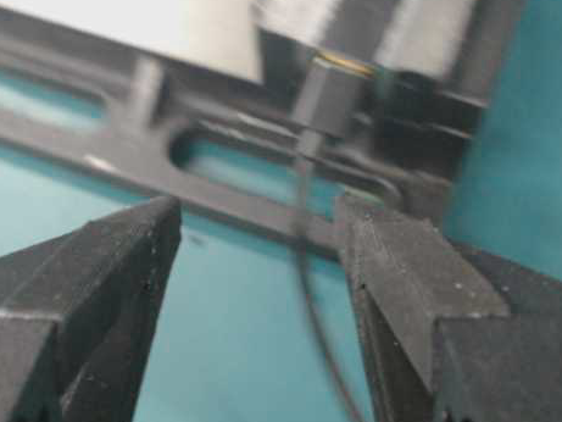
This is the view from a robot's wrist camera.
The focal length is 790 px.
Length of the straight line joining the surface at column 21, row 159 and the surface at column 489, row 146?
The surface at column 21, row 159 and the surface at column 489, row 146 sit about 162 millimeters from each other.
How far does the fixed female connector at column 371, row 4 lie from the point of view of this shot?
Relative to the camera, the fixed female connector at column 371, row 4 sits at a depth of 224 millimeters.
camera to the surface at column 233, row 187 distance pls
The camera sees the surface at column 233, row 187 at a depth of 254 millimeters.
Report the depth value at the surface at column 458, row 283.
The surface at column 458, row 283 lies at roughly 99 millimeters from the camera.
The surface at column 485, row 35 vs the surface at column 21, row 159: is the first one nearer the camera?
yep
